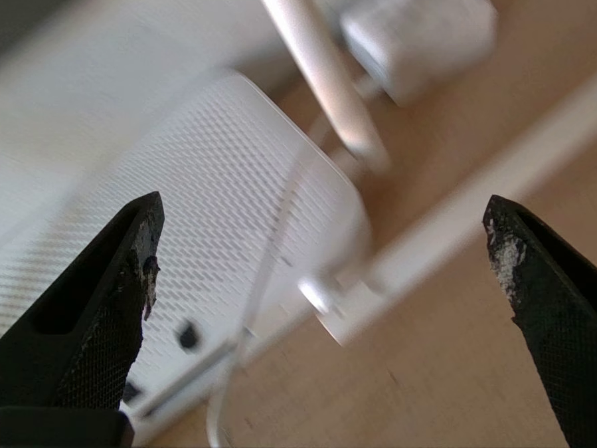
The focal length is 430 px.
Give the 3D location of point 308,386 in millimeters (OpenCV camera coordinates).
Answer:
(4, 69, 182)

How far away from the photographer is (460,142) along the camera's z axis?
0.212 m

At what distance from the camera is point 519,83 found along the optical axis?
0.706 feet

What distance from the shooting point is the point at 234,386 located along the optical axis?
0.629 feet

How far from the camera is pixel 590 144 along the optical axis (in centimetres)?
18.9

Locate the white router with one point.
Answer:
(208, 199)

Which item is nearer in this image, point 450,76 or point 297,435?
point 297,435

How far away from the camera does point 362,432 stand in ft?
0.546

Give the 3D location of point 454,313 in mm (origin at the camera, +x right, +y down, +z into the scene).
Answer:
(63, 36, 177)

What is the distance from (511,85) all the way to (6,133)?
0.797ft

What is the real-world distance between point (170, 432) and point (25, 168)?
0.143 metres

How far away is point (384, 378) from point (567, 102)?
0.152 m

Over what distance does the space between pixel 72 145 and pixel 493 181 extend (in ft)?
0.669

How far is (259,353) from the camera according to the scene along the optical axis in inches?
7.69

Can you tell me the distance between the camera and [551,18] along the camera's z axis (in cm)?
22.8

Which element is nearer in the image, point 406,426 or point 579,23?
point 406,426

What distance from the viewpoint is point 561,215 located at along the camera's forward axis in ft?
0.590
